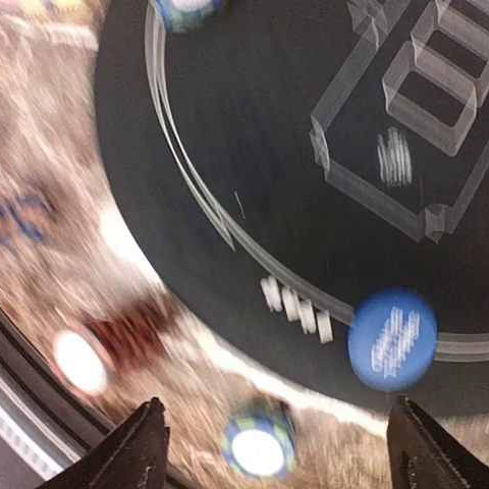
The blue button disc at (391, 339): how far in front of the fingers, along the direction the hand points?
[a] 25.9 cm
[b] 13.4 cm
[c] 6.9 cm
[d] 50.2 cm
c
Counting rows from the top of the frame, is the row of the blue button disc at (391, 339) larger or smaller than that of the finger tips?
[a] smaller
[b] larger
a
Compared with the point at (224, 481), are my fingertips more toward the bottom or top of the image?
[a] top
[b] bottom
a
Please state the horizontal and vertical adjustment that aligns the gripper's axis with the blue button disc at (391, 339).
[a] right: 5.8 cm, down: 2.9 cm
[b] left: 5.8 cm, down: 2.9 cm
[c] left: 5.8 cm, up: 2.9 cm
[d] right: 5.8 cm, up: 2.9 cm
a
